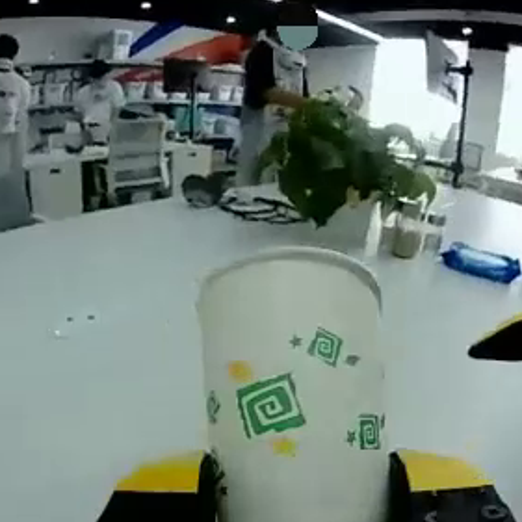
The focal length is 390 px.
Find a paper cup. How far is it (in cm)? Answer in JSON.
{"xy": [290, 316], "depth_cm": 10.7}
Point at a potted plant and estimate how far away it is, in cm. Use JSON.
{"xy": [335, 164], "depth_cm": 74.8}
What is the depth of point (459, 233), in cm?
108.5
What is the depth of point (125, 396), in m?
0.37
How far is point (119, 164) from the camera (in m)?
2.73
